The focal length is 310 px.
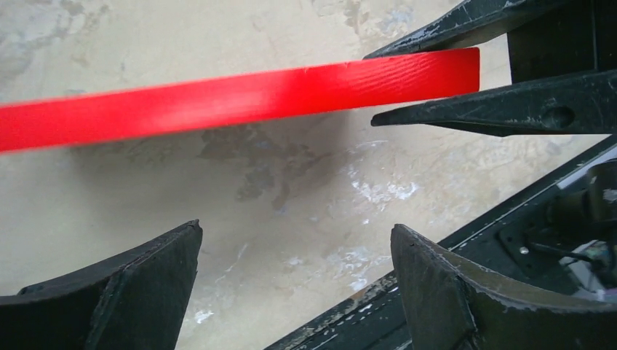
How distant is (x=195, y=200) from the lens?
42.7 centimetres

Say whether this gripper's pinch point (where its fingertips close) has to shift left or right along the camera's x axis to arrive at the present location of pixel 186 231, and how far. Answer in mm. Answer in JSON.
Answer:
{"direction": "left", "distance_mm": 44}

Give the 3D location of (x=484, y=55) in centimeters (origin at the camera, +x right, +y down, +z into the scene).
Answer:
(28.4, -20.2, 51.4)

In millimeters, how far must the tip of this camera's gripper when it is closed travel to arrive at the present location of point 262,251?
277

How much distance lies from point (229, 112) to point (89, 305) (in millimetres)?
83

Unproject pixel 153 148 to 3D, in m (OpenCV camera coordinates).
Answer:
(-0.231, -0.042, 0.448)

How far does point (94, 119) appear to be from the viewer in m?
0.127

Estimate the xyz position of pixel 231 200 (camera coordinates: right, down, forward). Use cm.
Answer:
(-11.3, 3.1, 42.8)

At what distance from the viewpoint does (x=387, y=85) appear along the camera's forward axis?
0.134 meters

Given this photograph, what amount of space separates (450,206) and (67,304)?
0.442 meters

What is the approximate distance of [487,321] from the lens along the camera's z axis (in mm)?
68

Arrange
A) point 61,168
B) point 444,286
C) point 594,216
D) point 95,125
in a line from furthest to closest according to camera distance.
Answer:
point 61,168 > point 594,216 > point 95,125 > point 444,286

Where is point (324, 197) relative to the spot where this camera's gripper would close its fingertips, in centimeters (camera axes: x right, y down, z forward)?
(2.4, 0.3, 28.5)

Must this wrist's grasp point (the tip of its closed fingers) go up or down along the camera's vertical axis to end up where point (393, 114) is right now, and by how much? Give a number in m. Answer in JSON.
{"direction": "up", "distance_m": 0.055}

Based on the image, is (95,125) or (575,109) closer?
(575,109)

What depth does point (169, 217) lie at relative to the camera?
0.419 m

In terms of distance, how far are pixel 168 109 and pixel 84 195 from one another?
39.4 cm

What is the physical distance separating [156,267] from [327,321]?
0.329 metres

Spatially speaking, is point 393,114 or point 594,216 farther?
point 594,216

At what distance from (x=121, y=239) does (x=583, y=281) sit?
60.8cm

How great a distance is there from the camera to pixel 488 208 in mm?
435

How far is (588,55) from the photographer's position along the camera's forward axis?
12.1 centimetres

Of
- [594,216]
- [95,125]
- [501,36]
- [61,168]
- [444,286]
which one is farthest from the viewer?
[501,36]

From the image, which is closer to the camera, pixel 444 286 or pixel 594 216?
pixel 444 286

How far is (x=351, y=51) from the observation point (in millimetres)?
510

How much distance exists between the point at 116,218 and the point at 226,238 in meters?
0.153

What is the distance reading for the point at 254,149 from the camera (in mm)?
451
